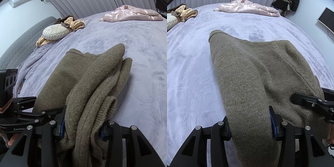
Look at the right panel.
the spot at column 186, row 88 ↔ the olive-brown knitted sweater located at column 265, row 71 distance: 164 mm
the spot at column 316, row 116 / the spot at column 251, row 126 distance: 125 mm
distance from camera to the olive-brown knitted sweater located at column 265, row 71: 130 mm
dist the spot at column 210, row 109 to the spot at column 237, row 101: 87 mm
range to the spot at column 316, row 116: 96 mm
depth to the spot at column 300, row 59: 142 mm
which farther the spot at column 210, row 109 or the spot at column 251, row 126: the spot at column 210, row 109
depth margin the spot at column 282, row 68 over the spot at column 237, row 101: 74 mm
